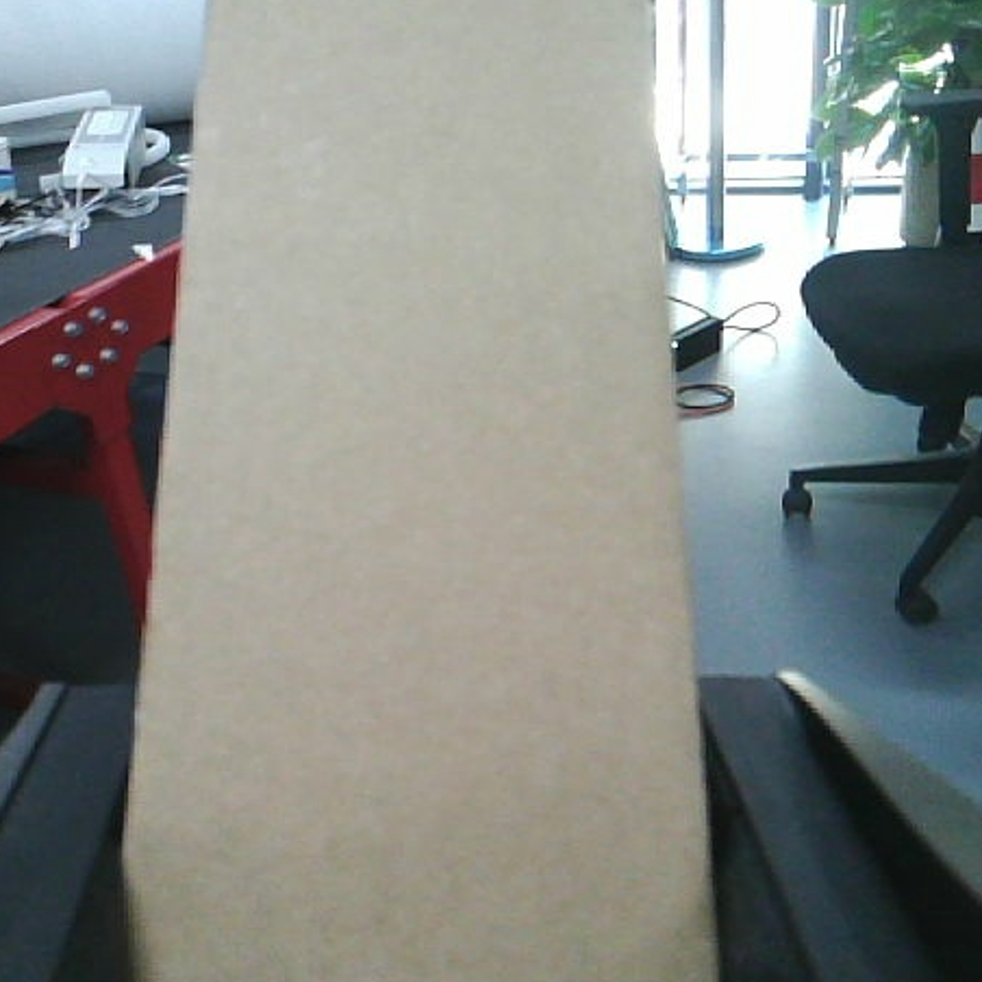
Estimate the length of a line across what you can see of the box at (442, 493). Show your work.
Real size ~ 4.4 cm
Opposite edges: (159, 493), (681, 493)
Size in pixels = 681 - 159 = 522 px
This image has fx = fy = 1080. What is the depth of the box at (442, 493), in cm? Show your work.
Distance = focal length * real size / size in pixels = 1080 * 4.4 / 522 = 9.1 cm
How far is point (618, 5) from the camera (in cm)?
10.4
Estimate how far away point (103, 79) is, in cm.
196.8
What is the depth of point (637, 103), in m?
0.101
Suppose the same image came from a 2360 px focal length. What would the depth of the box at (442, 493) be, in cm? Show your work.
Distance = focal length * real size / size in pixels = 2360 * 4.4 / 522 = 19.9 cm
